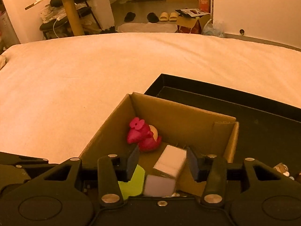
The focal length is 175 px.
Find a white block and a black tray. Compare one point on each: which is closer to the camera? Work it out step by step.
White block: pixel (170, 161), depth ≈ 23.9 cm
Black tray: pixel (274, 127), depth ≈ 28.3 cm
Depths: 23.9 < 28.3
Closer to the camera: white block
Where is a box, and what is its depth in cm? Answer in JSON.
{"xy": [181, 115], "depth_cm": 22.9}
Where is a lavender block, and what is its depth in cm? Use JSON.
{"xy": [159, 184], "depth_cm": 19.5}
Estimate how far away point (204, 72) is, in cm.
41.5
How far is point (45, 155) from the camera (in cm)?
29.5
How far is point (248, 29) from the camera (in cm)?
128.6
